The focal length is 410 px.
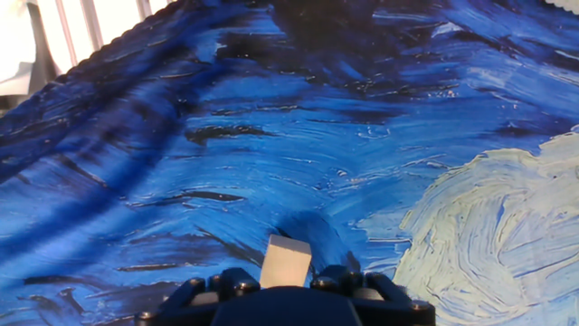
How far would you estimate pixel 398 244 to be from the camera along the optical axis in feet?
1.002

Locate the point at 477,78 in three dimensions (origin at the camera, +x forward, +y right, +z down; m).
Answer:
(0.297, 0.134, -0.058)

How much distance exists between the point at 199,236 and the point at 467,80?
0.745 feet

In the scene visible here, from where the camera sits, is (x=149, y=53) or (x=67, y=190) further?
(x=67, y=190)

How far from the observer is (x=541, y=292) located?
1.007ft

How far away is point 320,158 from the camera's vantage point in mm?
301

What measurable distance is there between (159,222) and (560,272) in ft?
0.987

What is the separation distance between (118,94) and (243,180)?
106 millimetres

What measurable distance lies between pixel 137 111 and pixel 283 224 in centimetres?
13.4

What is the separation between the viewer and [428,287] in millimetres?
307

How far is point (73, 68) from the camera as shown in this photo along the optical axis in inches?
9.28

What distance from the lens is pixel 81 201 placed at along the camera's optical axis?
11.94 inches

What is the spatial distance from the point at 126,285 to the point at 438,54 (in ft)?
0.938

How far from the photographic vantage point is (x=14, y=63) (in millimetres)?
277

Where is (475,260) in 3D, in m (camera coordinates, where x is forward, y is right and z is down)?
(0.306, 0.136, 0.075)

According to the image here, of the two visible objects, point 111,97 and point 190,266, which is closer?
point 111,97

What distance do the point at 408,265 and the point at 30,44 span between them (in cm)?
31.2

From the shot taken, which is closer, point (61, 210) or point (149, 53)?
point (149, 53)

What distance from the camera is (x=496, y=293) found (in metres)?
0.307

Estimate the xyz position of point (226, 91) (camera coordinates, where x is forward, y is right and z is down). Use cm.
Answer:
(29.8, -4.8, -4.9)

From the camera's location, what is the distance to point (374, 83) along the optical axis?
0.297 m
